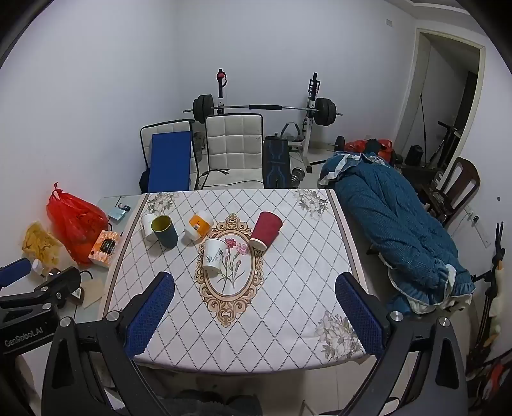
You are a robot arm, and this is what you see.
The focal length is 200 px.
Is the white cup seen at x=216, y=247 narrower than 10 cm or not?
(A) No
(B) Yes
(B)
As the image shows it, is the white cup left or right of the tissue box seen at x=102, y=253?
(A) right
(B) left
(A)
